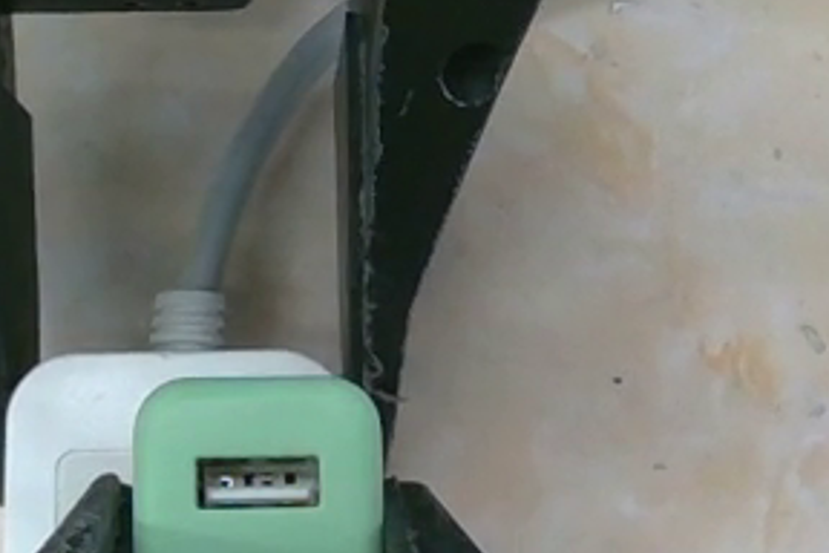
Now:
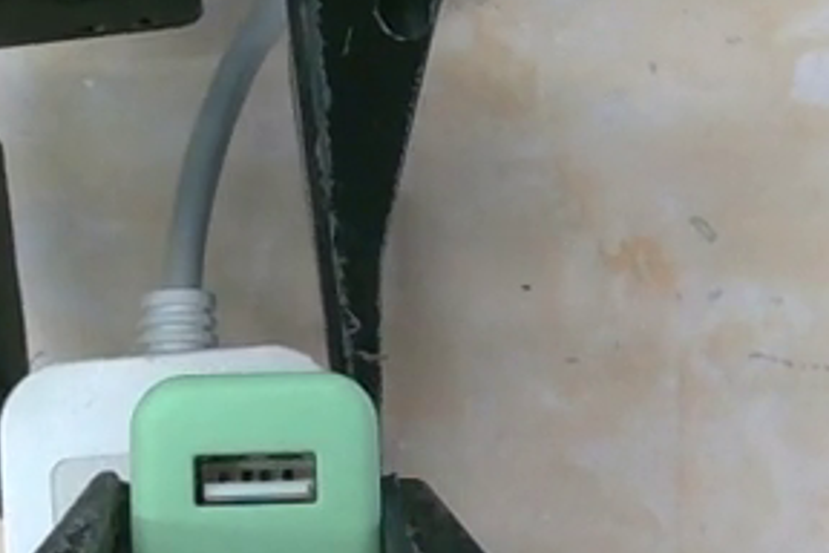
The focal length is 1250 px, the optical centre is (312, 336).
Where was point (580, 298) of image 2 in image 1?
[673, 398]
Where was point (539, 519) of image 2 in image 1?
out of view
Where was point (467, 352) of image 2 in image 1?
[547, 445]
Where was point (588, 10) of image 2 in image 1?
[714, 81]
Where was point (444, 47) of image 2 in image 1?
[553, 100]
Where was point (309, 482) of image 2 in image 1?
moved
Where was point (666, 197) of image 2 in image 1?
[776, 298]
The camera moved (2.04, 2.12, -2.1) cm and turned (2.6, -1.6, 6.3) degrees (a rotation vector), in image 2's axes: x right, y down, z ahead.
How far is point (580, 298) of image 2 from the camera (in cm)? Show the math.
Match in image 1: (673, 398)
Lens distortion: small
Corrected for the turn = (673, 398) rotated by (-2.6, 1.6, -6.3) degrees = (720, 413)
Parallax in x = 720 - 580 = 140 px
Pixels from centre = 720 - 312 = 408 px
Depth = (focal length * move right - pixels from centre * move ahead) / parallax = (1250 * 2.04 - 408 * (-2.1)) / 140 = (2550 - (-856.8)) / 140 = 3406.8 / 140 = 24.3 cm
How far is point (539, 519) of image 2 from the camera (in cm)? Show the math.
Match in image 1: out of view, so can't triangulate
Depth ~ 23.1 cm
